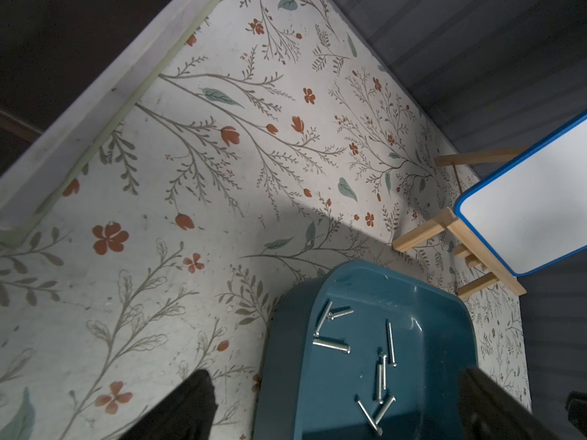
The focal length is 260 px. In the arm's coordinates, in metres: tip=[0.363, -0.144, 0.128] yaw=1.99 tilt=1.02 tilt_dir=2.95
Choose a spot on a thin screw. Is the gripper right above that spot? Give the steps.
Thin screw: at (376, 428)
Going straight down, the gripper lands at: (220, 355)
Offset right in the picture ≈ 0.149 m
Offset up in the picture ≈ -0.070 m
Picture right, in the arm's axes = (cos(yaw), sin(yaw)) = (cos(1.99), sin(1.99)) = (-0.407, 0.913)
Picture up, in the arm's axes = (-sin(yaw), cos(yaw)) = (-0.913, -0.407)
Move = offset right × picture right + offset up × picture up = 0.149 × (-0.407, 0.913) + (-0.070) × (-0.913, -0.407) = (0.003, 0.165) m
Target = tip + move = (0.363, -0.144) + (0.003, 0.165) = (0.366, 0.021) m
Distance to move = √(0.003² + 0.165²) = 0.165 m
Lined up (within 0.02 m)? 0.165 ≥ 0.02, so no
